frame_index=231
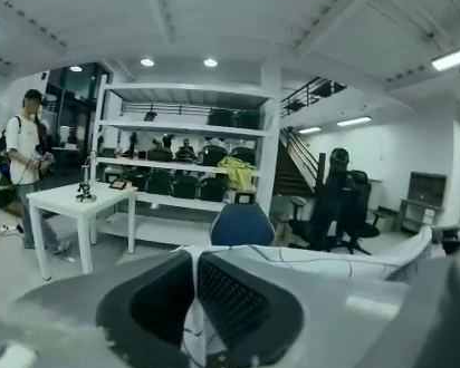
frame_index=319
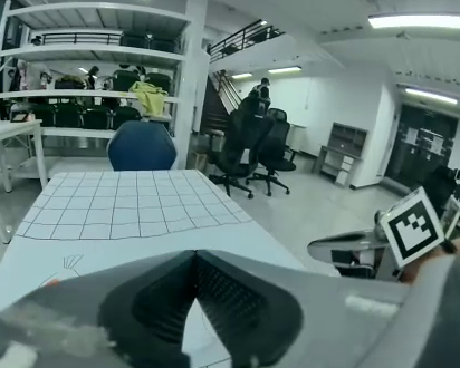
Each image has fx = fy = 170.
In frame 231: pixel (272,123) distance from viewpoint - 174 centimeters
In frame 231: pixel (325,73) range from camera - 213 centimeters
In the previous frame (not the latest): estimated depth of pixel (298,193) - 470 centimeters
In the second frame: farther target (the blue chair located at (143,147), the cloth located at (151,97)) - the cloth
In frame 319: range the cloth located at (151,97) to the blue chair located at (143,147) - 67 centimeters
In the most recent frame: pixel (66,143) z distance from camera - 147 centimeters
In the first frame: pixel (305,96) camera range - 522 centimeters
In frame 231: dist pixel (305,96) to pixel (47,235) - 698 centimeters
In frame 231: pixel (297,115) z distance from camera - 547 centimeters
